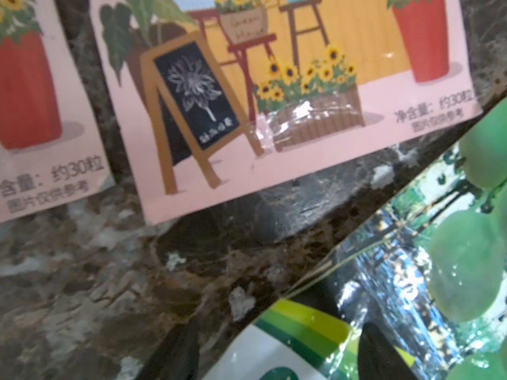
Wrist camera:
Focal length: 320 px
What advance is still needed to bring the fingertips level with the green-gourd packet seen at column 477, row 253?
Approximately 1.1 inches.
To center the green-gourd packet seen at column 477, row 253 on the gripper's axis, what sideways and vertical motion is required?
Right by 2.9 inches, up by 0.3 inches.
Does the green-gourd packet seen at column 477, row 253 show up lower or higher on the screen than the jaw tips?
Higher.
